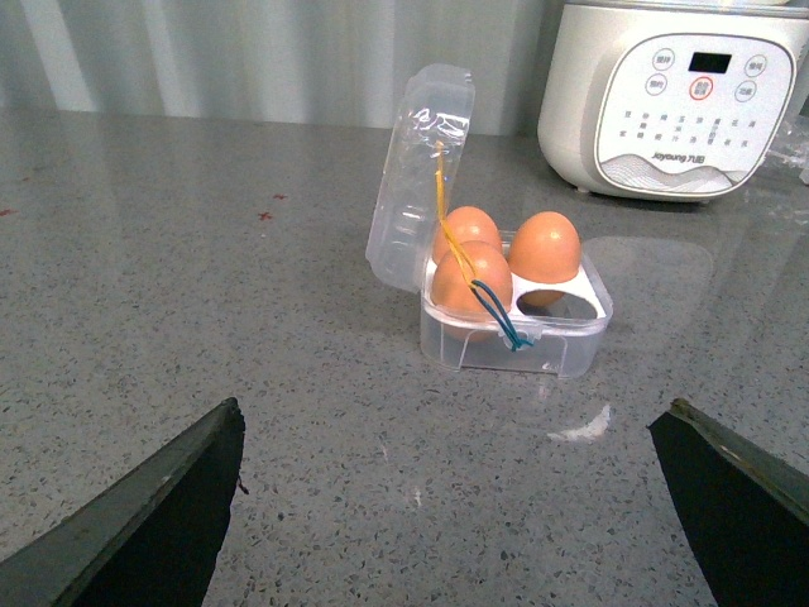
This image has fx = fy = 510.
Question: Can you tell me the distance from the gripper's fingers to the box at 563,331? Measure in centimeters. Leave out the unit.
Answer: 16.1

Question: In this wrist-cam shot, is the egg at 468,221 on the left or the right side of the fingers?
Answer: right

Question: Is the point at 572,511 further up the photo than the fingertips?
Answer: no

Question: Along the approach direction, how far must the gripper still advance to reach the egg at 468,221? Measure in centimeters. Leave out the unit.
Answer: 19.7

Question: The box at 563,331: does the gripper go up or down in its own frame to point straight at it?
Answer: down

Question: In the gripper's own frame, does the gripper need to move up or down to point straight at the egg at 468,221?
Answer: down

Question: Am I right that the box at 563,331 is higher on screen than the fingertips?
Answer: yes

